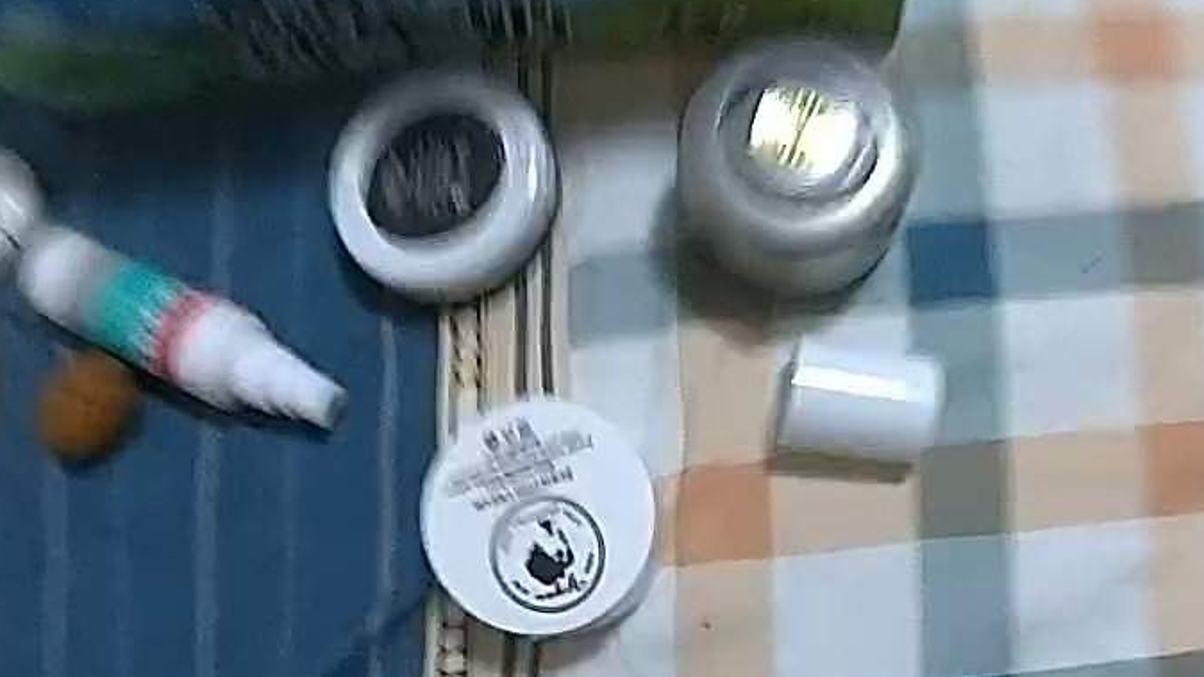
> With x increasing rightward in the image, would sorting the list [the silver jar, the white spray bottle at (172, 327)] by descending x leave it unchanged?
yes
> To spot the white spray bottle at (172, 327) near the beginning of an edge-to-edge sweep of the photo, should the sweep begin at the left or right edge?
left
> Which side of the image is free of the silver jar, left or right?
left
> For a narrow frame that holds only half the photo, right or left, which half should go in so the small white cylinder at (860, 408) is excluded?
left
